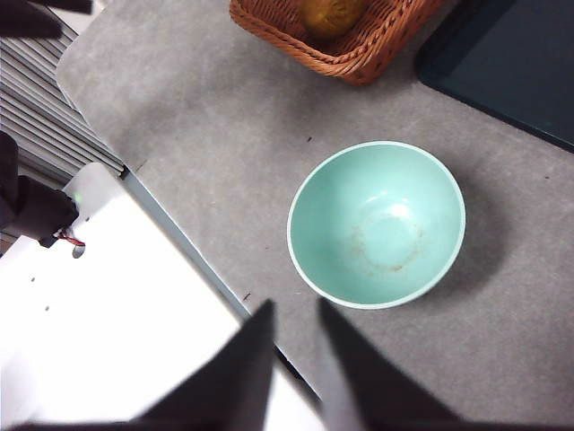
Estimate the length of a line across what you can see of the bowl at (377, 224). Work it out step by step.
Physical span ≈ 12.3 cm
Edges: (287, 225), (465, 225)
Span in the image = 465 − 287 = 178 px
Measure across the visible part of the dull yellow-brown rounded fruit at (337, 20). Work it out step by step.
Physical span ≈ 5.5 cm
Edges: (300, 20), (358, 20)
Span in the image = 358 − 300 = 58 px
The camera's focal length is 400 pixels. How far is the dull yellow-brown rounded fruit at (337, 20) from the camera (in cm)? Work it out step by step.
Depth = focal length × physical span / span in the image = 400 × 5.5 / 58 = 37.9 cm
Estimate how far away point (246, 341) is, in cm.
9.3
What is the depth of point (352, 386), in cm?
7.6
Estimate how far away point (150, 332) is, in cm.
37.5
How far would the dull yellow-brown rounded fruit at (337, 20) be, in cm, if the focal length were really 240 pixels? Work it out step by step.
Depth = focal length × physical span / span in the image = 240 × 5.5 / 58 = 22.8 cm
